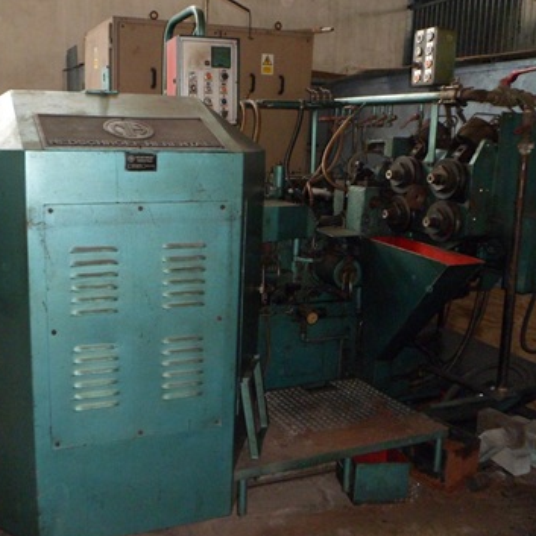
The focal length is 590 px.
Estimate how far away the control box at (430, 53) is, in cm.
294.1
